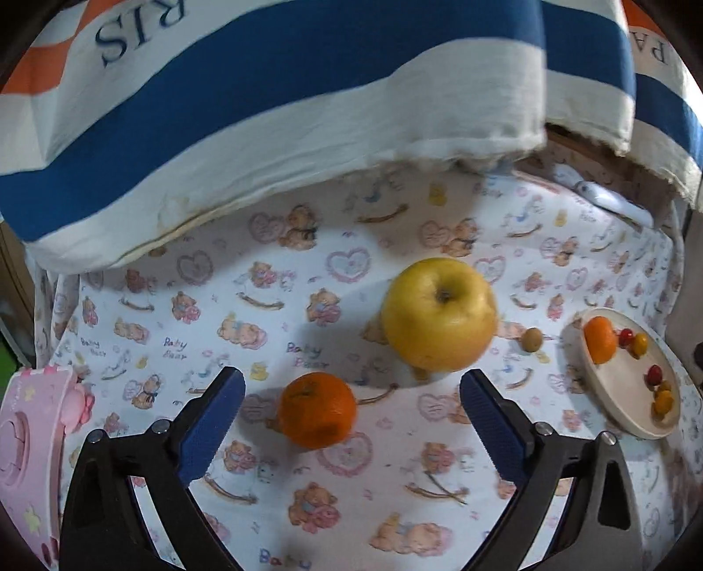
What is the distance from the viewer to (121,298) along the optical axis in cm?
19.6

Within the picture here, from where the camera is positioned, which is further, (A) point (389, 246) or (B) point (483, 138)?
(A) point (389, 246)

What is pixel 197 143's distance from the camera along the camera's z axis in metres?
0.105

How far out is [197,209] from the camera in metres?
0.124

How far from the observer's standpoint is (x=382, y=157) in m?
0.111

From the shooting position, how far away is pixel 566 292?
243 mm

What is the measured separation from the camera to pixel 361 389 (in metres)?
0.195

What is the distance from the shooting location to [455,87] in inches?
2.78

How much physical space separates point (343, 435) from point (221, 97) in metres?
0.201

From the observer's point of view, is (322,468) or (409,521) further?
(322,468)

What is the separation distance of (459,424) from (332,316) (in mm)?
139

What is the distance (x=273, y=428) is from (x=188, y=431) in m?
0.116

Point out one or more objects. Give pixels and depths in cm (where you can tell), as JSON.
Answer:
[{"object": "pink toy", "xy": [26, 444]}, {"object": "small brown fruit", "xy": [532, 338], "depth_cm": 21.3}, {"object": "large yellow apple", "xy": [439, 314], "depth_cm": 16.4}, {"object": "small orange tangerine", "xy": [317, 409], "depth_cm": 14.4}]

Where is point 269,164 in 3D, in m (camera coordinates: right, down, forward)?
(-0.040, -0.065, 0.121)

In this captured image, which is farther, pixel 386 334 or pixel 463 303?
pixel 386 334

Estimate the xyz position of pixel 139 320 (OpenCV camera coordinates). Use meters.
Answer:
(-0.212, 0.028, 0.211)

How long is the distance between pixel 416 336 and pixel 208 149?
16.4 cm

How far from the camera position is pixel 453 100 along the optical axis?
0.074 metres
